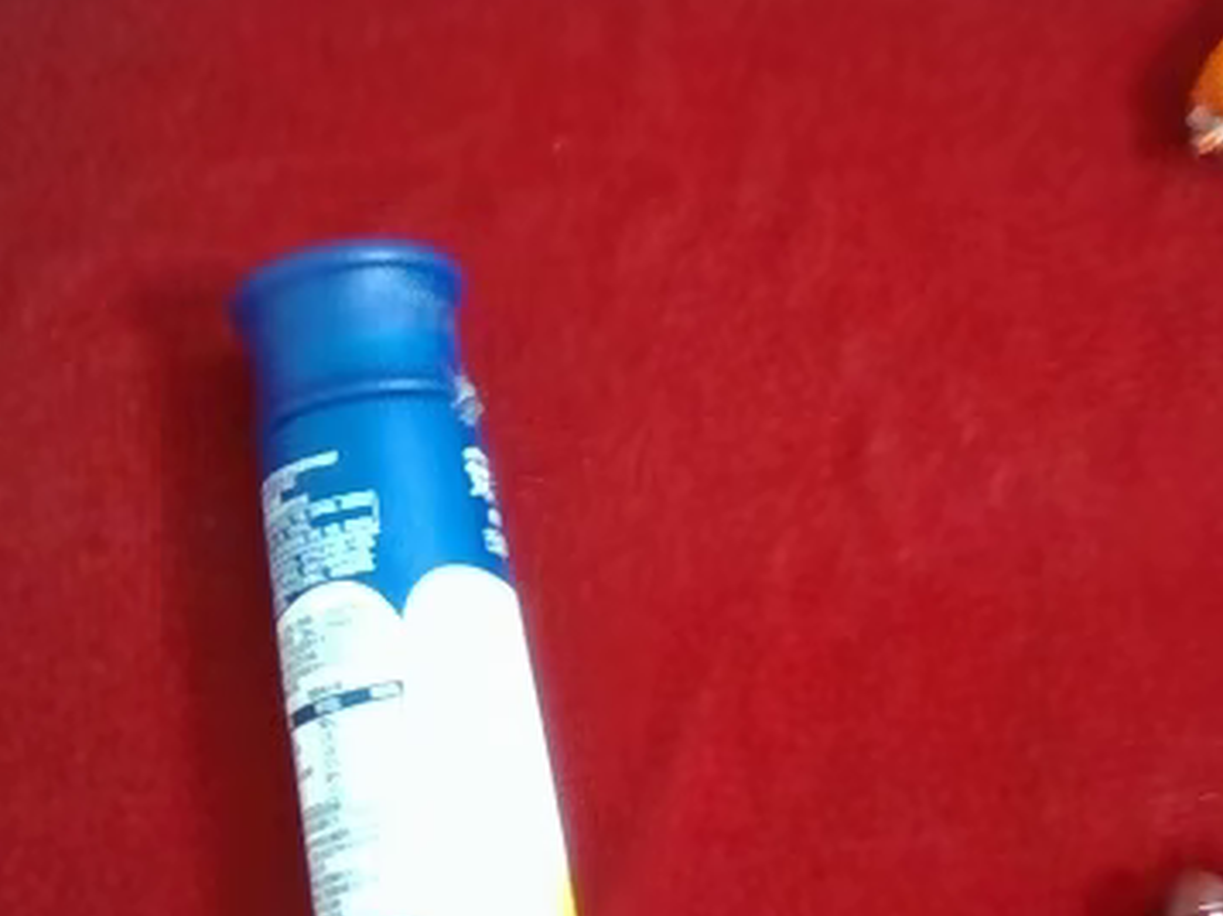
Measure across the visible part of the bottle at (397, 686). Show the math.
Actual size ≈ 4.7 cm
Edge pixels: (289, 705), (528, 664)
Size in pixels = √((528 - 289)² + (705 - 664)²) = 242 px
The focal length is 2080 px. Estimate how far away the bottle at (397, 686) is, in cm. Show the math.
Depth = focal length × actual size / size in pixels = 2080 × 4.7 / 242 = 40.4 cm
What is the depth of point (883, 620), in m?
0.469
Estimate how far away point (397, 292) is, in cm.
42.0
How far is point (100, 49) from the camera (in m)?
0.467
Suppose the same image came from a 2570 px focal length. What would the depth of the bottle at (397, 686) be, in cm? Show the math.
Depth = focal length × actual size / size in pixels = 2570 × 4.7 / 242 = 49.9 cm
